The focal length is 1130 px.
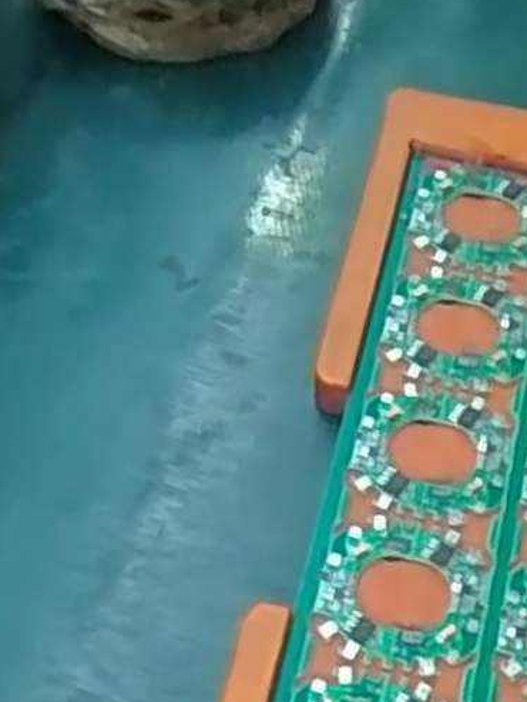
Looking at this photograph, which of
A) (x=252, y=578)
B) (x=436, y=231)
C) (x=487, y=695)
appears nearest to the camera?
(x=487, y=695)

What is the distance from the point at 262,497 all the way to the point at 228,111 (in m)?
0.12

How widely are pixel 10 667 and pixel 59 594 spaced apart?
0.71 inches

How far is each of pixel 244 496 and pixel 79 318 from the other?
63 millimetres

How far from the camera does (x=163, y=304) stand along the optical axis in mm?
292

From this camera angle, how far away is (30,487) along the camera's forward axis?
26.8 cm

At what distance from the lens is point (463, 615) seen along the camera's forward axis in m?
0.24

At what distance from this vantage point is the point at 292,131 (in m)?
0.32

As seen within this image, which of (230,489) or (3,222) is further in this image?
(3,222)

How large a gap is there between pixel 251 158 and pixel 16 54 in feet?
0.25

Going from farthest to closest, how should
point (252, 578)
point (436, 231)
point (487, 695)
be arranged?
point (436, 231) → point (252, 578) → point (487, 695)

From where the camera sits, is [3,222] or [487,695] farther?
[3,222]

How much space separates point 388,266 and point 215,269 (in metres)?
0.05

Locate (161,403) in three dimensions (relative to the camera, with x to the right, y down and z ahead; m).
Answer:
(-0.024, 0.013, 0.278)

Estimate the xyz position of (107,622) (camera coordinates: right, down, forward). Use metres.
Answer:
(-0.034, 0.060, 0.252)

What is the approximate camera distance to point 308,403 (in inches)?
10.86

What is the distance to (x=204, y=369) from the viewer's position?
11.12 inches

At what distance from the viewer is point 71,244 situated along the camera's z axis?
300mm

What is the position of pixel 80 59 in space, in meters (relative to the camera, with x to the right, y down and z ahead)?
(-0.051, -0.083, 0.334)

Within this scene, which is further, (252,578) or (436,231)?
(436,231)

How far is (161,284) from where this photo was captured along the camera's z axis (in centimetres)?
29.4

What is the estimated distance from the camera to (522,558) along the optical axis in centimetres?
24.1

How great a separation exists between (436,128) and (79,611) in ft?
0.49
